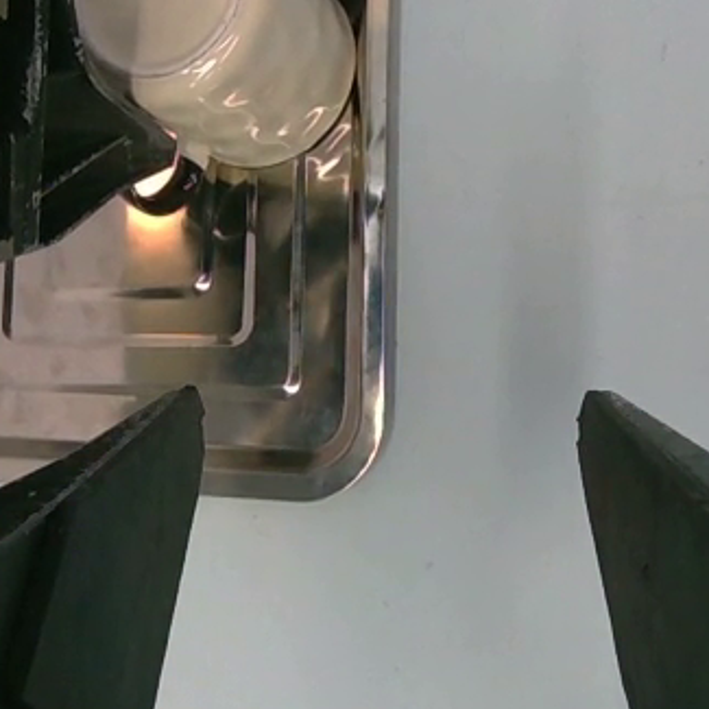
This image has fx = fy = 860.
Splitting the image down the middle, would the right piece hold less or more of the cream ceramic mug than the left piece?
less
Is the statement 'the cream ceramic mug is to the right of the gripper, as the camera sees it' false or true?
false
